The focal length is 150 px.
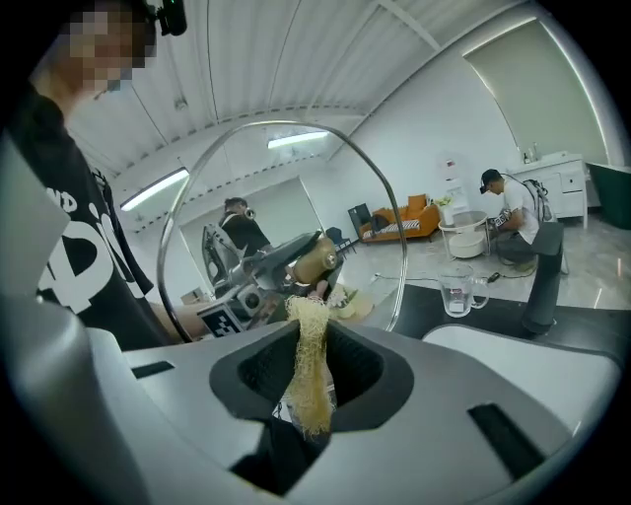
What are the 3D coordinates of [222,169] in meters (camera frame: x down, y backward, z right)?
(-1.574, -2.444, -1.803)

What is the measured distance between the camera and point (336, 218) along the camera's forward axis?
13.886 feet

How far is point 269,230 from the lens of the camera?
376.4 cm

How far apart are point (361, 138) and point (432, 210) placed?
7.155 ft

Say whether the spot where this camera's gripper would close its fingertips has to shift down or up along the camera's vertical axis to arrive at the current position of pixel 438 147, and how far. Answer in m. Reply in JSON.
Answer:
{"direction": "up", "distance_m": 1.683}

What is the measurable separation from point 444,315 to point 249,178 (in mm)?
4127

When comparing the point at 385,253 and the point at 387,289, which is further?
the point at 385,253

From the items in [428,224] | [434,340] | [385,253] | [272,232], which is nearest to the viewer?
[434,340]

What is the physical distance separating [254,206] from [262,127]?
2.02 meters

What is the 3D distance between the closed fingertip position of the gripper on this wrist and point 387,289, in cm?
185.4

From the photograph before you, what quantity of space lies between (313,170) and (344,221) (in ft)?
5.74

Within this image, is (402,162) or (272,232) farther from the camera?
(272,232)

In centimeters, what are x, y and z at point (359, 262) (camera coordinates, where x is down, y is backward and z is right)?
(27.0, -290.0, 89.9)

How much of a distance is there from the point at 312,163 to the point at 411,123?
2.76 metres

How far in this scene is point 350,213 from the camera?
12.882 ft

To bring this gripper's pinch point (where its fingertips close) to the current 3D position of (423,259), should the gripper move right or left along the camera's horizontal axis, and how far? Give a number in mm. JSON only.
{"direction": "right", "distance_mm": 1512}

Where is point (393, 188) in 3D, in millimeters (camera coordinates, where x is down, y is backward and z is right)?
(-1287, -2823, 1689)

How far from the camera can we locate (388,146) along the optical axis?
7.945 feet

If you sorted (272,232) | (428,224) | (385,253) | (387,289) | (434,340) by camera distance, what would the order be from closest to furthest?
(434,340) < (387,289) < (428,224) < (385,253) < (272,232)

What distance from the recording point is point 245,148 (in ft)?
7.34

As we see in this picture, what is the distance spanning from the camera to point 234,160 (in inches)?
94.39

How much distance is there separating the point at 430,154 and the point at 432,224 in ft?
3.91

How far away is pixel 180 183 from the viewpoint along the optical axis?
202.3 cm

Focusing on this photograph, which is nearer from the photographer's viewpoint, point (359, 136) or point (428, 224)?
point (428, 224)

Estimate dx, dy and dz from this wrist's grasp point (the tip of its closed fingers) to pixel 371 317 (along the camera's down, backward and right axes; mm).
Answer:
(141, -283, 169)

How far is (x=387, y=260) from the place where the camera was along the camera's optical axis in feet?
7.66

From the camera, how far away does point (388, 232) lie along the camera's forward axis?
2.75 m
